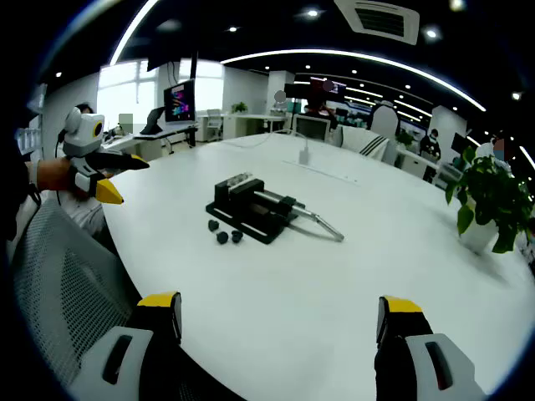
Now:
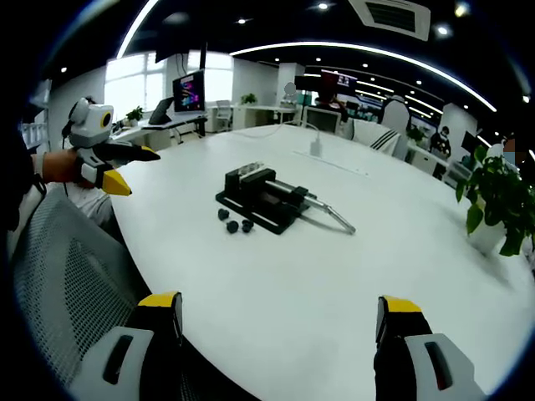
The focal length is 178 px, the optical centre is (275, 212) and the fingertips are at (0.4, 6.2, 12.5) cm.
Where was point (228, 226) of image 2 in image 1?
[218, 237]
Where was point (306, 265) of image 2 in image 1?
[295, 273]
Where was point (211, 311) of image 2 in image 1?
[206, 317]
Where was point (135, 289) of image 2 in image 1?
[129, 299]
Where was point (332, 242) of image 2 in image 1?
[322, 250]
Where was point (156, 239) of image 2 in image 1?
[149, 248]
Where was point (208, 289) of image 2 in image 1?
[201, 297]
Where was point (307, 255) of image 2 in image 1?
[296, 263]
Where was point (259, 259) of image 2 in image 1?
[249, 268]
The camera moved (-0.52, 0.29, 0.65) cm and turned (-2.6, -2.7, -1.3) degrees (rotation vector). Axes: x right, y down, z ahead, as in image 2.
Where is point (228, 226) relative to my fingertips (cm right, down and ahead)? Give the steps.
In image 1: (218, 237)
Lens distortion: small
With the camera's turn undone = (218, 237) rotated by (2.6, 2.7, 1.3) degrees = (227, 227)
Parallax in x = 227 − 228 = -1 px, too small to triangulate
Depth ≈ 24.9 cm
Right of the camera ≈ -6.9 cm
Down from the camera ≈ 2.1 cm
Offset = (right, down, depth) − fingertips = (-6.9, 2.1, 24.9) − (0.4, 6.2, 12.5) = (-7.3, -4.1, 12.4) cm
If I closed now, would that point be between the fingertips? no
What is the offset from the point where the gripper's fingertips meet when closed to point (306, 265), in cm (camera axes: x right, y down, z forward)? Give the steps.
In image 1: (295, 273)
Lens distortion: small
With the camera's turn undone = (295, 273) rotated by (2.6, 2.7, 1.3) degrees = (302, 265)
Parallax in x = 302 − 306 = -4 px, too small to triangulate
Depth ≈ 21.8 cm
Right of the camera ≈ 3.9 cm
Down from the camera ≈ 6.8 cm
Offset = (right, down, depth) − fingertips = (3.9, 6.8, 21.8) − (0.4, 6.2, 12.5) = (3.5, 0.6, 9.3) cm
If I closed now, would that point be between the fingertips? no
